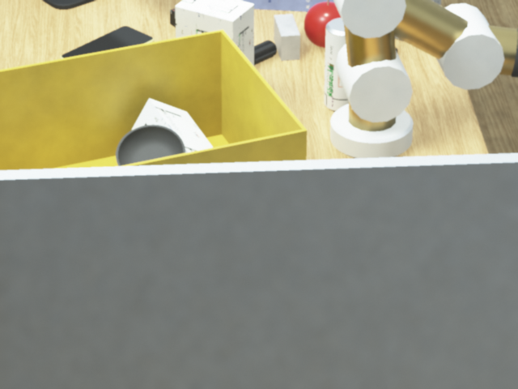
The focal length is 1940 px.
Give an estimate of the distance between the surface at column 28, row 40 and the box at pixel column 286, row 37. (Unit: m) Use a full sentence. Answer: The Euclidean distance from the surface at column 28, row 40 to the box at pixel column 286, row 37 measures 0.41 m.
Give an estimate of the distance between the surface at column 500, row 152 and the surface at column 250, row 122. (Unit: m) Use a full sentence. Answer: The Euclidean distance from the surface at column 500, row 152 to the surface at column 250, row 122 measures 2.01 m.
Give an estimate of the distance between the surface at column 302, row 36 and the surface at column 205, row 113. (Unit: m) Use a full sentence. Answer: The Euclidean distance from the surface at column 302, row 36 to the surface at column 205, row 113 measures 0.35 m.
